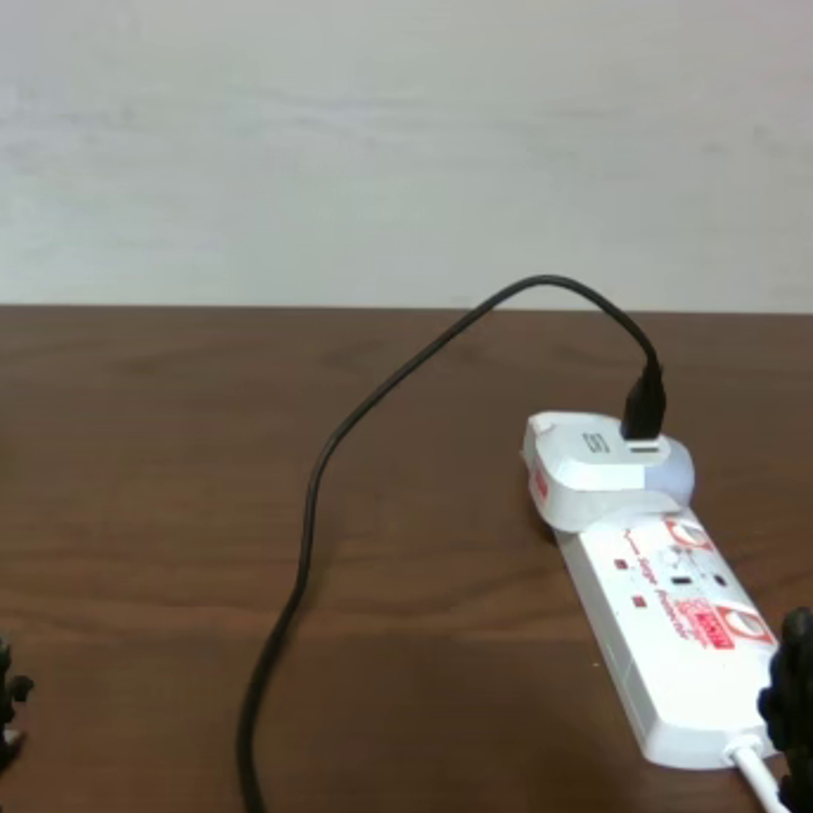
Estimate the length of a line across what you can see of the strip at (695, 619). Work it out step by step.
Actual size ≈ 6.3 cm
Opposite edges: (604, 659), (747, 597)
Size in pixels = √((747 - 604)² + (659 - 597)²) = 156 px
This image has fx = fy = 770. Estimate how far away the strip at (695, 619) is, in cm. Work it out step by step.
Distance = focal length · actual size / size in pixels = 770 · 6.3 / 156 = 31.1 cm
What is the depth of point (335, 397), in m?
0.495
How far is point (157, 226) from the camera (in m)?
0.572
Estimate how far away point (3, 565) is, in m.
0.355
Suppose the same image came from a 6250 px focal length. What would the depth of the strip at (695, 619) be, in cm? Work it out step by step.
Distance = focal length · actual size / size in pixels = 6250 · 6.3 / 156 = 252.4 cm
